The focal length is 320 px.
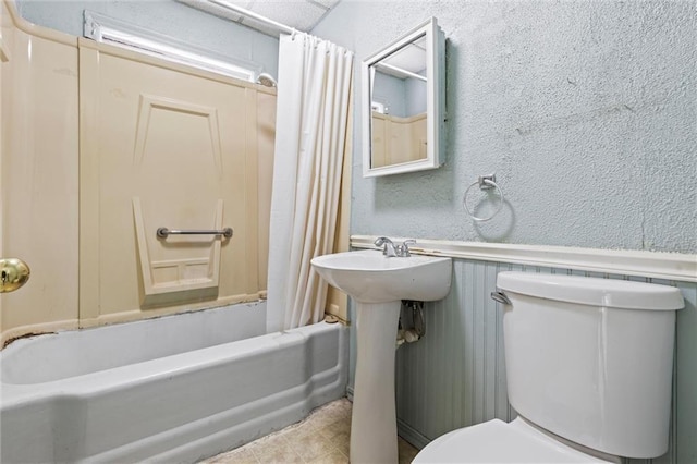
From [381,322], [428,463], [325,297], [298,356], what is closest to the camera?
[428,463]

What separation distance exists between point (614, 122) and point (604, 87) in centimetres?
10

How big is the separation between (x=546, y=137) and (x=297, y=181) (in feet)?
3.65

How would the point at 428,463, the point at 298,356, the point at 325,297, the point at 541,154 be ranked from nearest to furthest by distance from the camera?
the point at 428,463
the point at 541,154
the point at 298,356
the point at 325,297

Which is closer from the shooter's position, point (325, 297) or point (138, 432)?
point (138, 432)

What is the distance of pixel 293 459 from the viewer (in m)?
1.28

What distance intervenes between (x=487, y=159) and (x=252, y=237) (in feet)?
4.86

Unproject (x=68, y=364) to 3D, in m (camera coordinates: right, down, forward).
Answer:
(-1.28, 0.61, 1.48)

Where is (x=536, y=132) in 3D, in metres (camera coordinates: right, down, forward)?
(0.59, -0.31, 1.02)

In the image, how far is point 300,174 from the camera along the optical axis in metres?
1.69

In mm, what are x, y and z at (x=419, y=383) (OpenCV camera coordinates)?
(304, 648, 1384)

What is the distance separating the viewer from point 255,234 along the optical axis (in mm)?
2094

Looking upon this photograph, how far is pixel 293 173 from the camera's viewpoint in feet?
5.46

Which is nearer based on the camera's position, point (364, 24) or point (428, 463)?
point (428, 463)

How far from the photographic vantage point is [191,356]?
127 cm

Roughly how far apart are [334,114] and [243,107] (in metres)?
0.67

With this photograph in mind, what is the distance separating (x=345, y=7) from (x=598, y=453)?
7.12 feet

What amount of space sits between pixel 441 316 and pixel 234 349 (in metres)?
0.86

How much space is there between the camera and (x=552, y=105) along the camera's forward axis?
3.22 feet

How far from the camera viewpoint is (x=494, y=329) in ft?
3.64

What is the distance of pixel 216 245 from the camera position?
1943 millimetres

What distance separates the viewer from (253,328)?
2.03m
